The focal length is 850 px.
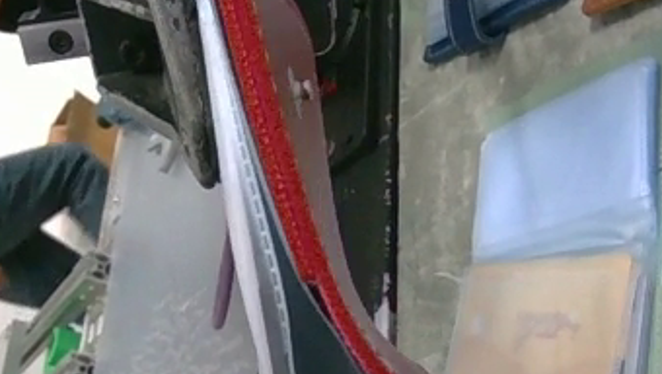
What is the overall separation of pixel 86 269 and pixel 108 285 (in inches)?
1.39

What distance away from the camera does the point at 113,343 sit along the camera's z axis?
0.823m

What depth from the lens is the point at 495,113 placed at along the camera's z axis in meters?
0.414

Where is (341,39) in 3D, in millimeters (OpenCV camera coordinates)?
(6, -90, 544)

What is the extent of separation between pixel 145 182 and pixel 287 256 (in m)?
0.811

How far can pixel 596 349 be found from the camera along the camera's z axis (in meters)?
0.295

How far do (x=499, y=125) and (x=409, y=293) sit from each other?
9.2 cm

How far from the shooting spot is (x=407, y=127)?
0.480m

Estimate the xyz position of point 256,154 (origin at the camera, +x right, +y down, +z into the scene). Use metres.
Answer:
(-0.011, -0.004, 0.119)

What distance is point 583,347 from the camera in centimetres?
30.1

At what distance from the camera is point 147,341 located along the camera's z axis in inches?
29.06

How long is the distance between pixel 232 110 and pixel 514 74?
307 mm

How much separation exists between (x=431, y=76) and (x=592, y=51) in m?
0.121

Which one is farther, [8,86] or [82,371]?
[8,86]

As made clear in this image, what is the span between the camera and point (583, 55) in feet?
1.230

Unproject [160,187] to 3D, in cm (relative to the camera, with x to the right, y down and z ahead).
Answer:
(-17.1, 0.2, 84.5)

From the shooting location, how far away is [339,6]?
1.828ft

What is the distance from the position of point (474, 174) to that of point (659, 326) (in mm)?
145

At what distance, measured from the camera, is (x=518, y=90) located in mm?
405
